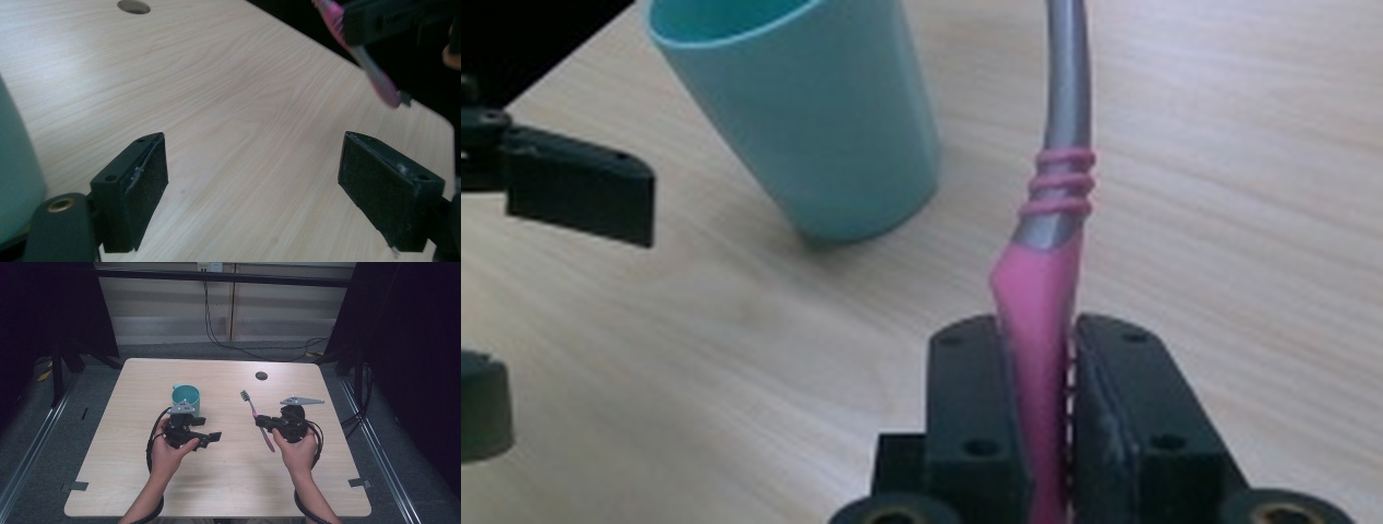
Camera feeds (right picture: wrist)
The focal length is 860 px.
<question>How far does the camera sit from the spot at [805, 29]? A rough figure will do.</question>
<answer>Roughly 0.28 meters.</answer>
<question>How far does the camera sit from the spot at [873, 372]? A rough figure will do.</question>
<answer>Roughly 0.30 meters.</answer>
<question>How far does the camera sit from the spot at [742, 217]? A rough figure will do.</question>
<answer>Roughly 0.38 meters.</answer>
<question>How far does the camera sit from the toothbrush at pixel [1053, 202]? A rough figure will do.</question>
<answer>Roughly 0.09 meters.</answer>
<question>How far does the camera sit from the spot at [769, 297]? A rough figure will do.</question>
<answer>Roughly 0.34 meters.</answer>
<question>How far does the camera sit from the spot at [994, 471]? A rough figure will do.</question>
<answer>Roughly 0.07 meters.</answer>
